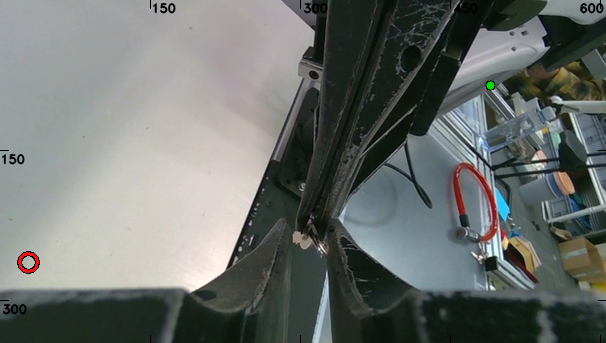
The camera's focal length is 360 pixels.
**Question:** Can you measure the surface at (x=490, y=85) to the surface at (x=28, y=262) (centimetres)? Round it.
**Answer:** 63 cm.

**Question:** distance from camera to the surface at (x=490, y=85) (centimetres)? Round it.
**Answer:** 57 cm.

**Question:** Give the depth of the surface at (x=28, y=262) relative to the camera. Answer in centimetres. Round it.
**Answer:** 27 cm.

